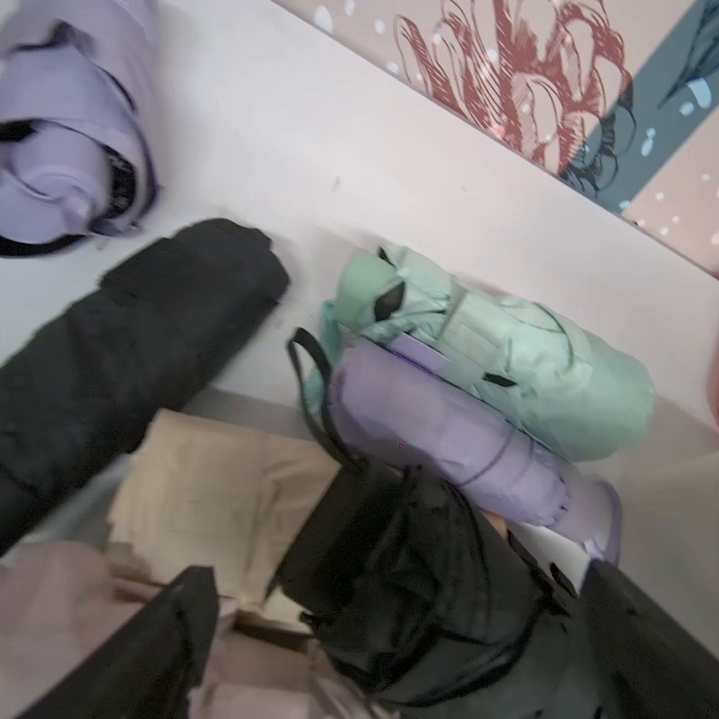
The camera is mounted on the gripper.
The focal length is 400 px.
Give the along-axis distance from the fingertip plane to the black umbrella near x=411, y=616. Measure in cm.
1.5 cm.

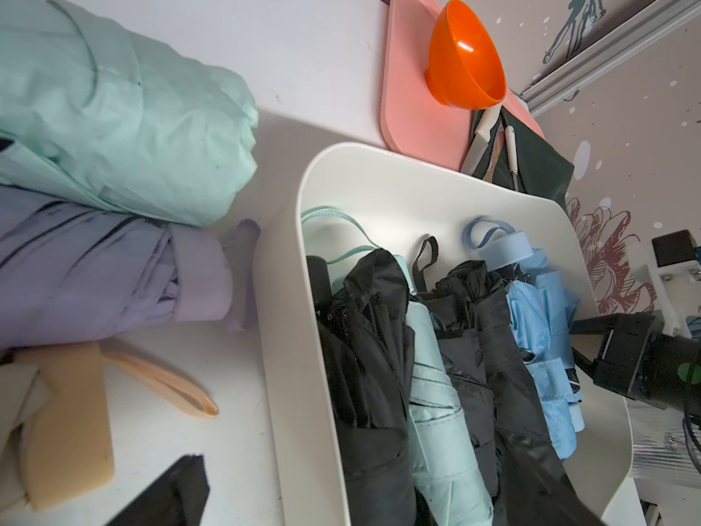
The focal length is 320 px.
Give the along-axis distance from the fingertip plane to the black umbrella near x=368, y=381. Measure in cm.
4.5 cm.

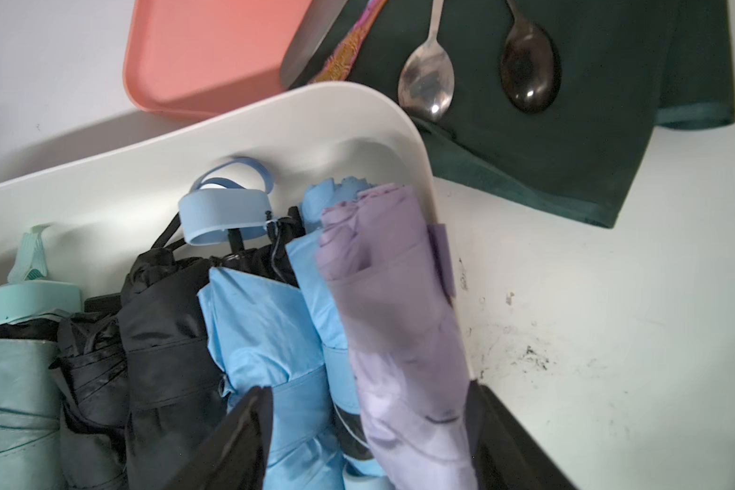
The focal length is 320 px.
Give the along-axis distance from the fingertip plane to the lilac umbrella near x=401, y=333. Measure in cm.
2.9 cm.

